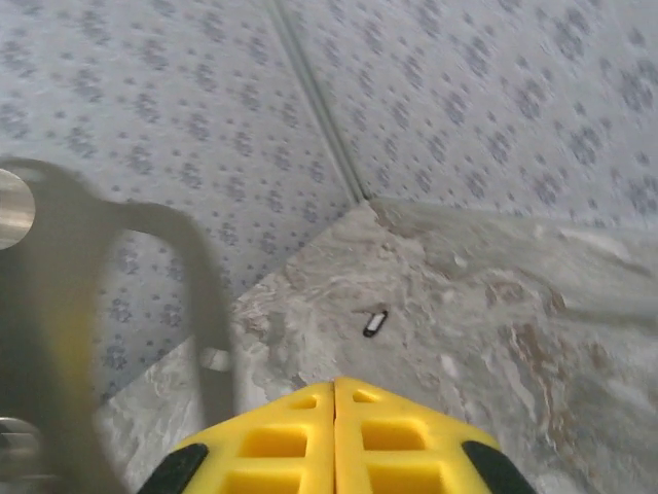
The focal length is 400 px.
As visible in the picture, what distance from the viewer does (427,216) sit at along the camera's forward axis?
2.311ft

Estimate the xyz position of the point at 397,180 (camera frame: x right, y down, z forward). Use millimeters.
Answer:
(135, -134, 807)

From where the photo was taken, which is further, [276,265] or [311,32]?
[276,265]

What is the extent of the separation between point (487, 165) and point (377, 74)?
23.9 centimetres

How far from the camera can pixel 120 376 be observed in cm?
71.5

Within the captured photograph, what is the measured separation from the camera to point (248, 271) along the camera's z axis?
0.82m

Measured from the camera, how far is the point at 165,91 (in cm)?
67.8

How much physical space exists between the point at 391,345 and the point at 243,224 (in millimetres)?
427

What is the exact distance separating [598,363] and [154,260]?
666mm

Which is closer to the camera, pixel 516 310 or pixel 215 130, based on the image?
pixel 516 310

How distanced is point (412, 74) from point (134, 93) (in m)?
0.45

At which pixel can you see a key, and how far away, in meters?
(375, 323), 0.533 meters

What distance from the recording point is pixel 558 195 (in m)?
0.55

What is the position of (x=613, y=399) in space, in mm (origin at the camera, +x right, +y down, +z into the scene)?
(235, 127, 331)

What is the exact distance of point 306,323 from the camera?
0.60m

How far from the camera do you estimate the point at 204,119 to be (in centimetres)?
72.1

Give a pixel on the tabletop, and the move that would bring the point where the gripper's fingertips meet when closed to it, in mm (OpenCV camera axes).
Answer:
(494, 298), offset (195, 26, 387)

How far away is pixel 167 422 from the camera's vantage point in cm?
55.3

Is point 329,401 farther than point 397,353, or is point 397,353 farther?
point 397,353
